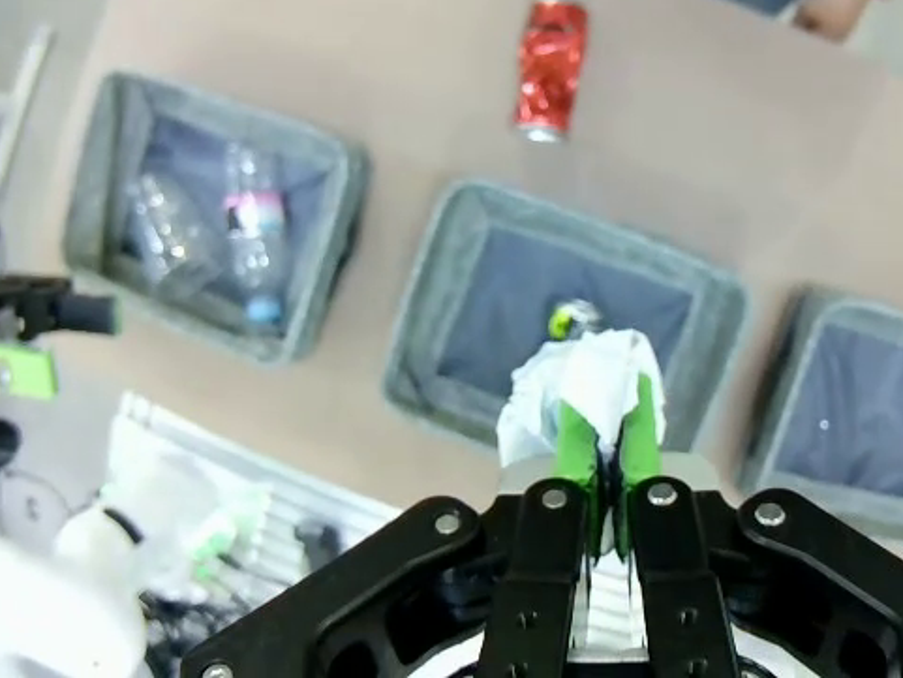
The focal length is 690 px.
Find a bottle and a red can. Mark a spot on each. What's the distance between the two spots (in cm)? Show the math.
Bottle: at (254, 209), depth ≈ 60.1 cm
Red can: at (554, 34), depth ≈ 61.1 cm
Offset in the image plane ≈ 32.1 cm
Depth offset = 61.1 - 60.1 = 1.0 cm
Distance = √(offset in the image plane² + depth offset²) = √(32.1² + 1.0²) = 32.1 cm
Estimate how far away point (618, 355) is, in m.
0.151
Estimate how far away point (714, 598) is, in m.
0.083
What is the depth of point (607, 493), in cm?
13.0
